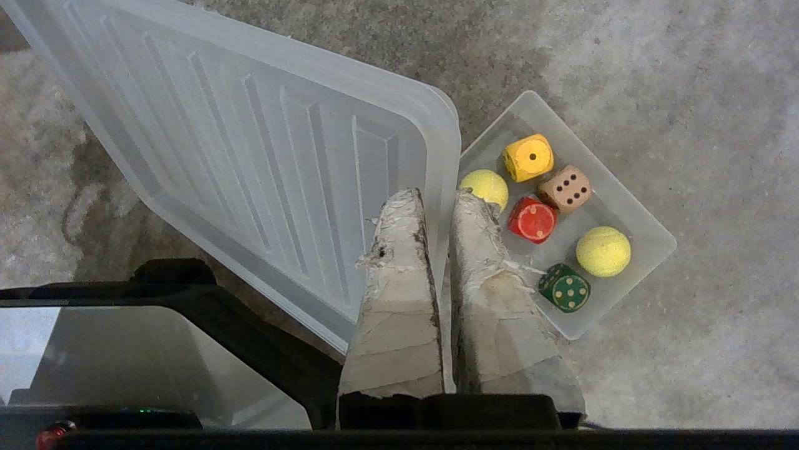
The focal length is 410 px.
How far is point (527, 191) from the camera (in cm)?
55.1
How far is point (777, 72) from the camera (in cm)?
54.3
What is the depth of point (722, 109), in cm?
55.0
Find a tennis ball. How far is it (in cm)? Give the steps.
Pixel: (603, 244)
Edge pixels: (585, 233), (622, 270)
Size in the image = sqrt((622 - 585)**2 + (270 - 233)**2) = 52 px
Actual size ~ 6.5 cm
Depth = focal length * actual size / size in the image = 410 * 6.5 / 52 = 51.2 cm
